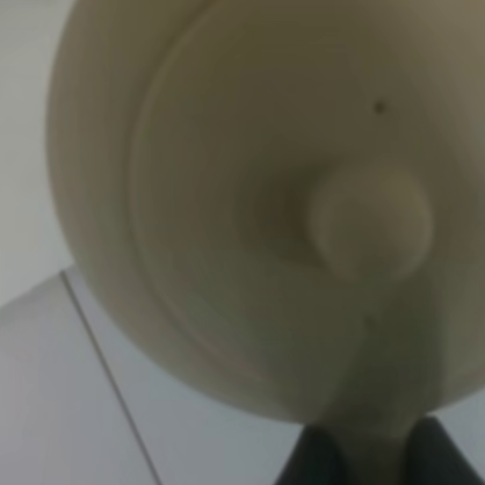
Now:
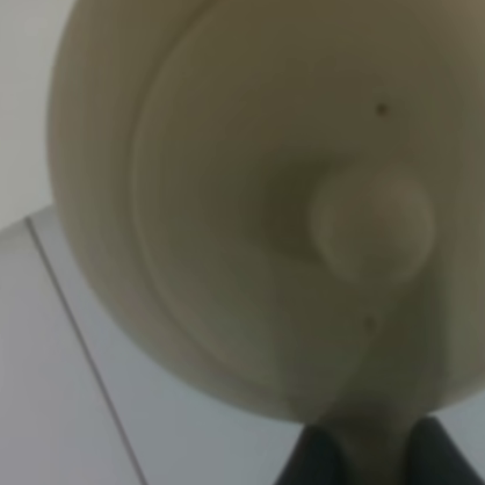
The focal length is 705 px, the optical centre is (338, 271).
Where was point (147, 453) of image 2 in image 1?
out of view
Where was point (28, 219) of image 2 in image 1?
[62, 272]
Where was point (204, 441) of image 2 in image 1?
[239, 482]
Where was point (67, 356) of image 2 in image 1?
[102, 403]
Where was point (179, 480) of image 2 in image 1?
out of view
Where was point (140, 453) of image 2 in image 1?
out of view
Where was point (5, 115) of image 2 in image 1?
[35, 164]
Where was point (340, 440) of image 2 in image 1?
on the gripper
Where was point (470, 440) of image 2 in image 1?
out of view
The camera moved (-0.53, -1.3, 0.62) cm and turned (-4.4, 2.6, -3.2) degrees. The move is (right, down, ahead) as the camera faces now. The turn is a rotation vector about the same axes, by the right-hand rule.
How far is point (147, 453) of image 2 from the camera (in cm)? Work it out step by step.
In image 1: out of view, so can't triangulate
Depth: about 44.4 cm
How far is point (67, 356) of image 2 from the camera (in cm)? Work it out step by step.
In image 1: (102, 403)
Lens distortion: small
Without the rotation = (102, 403) rotated by (4.4, -2.6, 3.2) degrees = (63, 335)
Parallax in y = 335 - 356 = -21 px
Pixels from centre = 335 - 271 = 64 px
Depth = (focal length * move down - pixels from centre * move ahead) / parallax = (705 * (-1.3) - 64 * 0.62) / (-21) = (-916.5 - 39.68) / (-21) = -956.18 / (-21) = 45.5 cm
